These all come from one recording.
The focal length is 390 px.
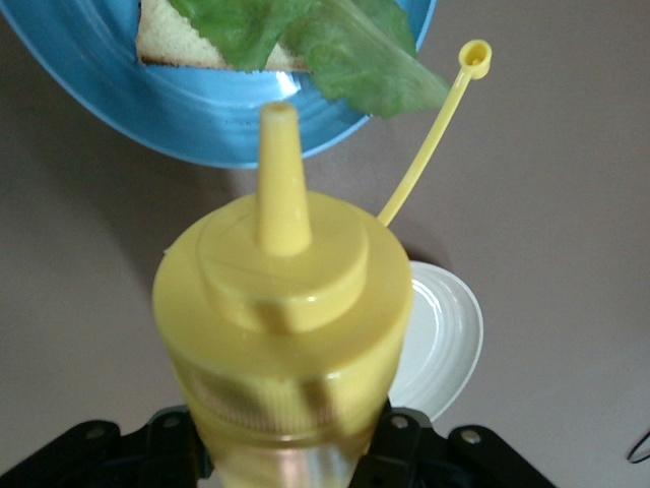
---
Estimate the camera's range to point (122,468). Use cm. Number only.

10.3

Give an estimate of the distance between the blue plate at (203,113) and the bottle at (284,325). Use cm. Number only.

16.9

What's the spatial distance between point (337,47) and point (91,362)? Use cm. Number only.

25.0

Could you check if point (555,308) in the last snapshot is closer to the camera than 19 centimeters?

no

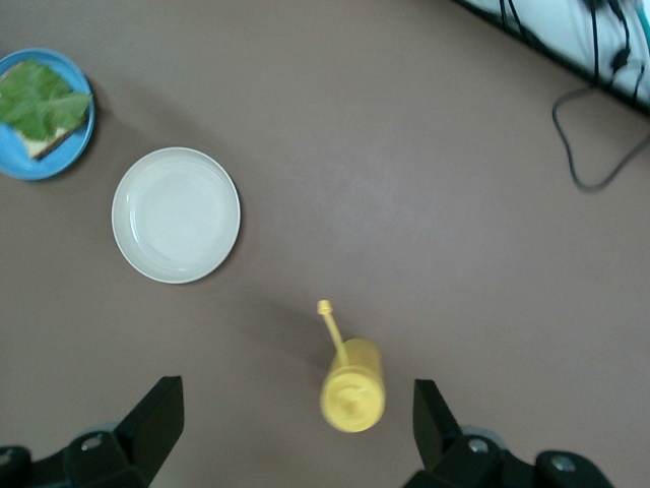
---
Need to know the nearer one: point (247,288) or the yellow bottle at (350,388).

yellow bottle at (350,388)

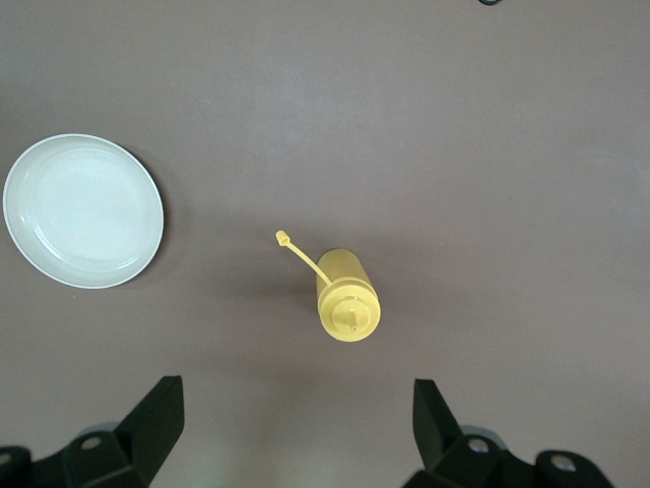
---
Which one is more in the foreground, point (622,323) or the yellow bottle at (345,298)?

yellow bottle at (345,298)

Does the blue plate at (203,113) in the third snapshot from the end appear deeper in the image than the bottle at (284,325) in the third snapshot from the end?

yes

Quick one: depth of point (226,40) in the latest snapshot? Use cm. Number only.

48.7

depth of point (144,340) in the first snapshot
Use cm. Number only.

26.8

